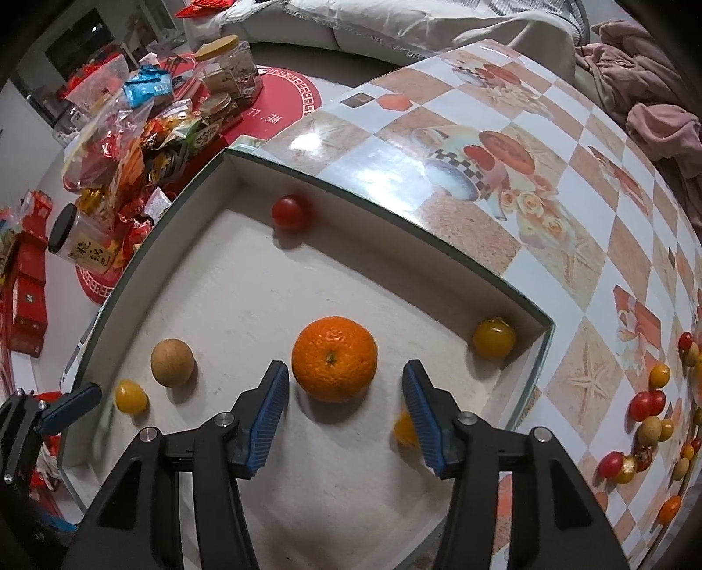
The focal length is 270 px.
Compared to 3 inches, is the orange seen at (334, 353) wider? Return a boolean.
False

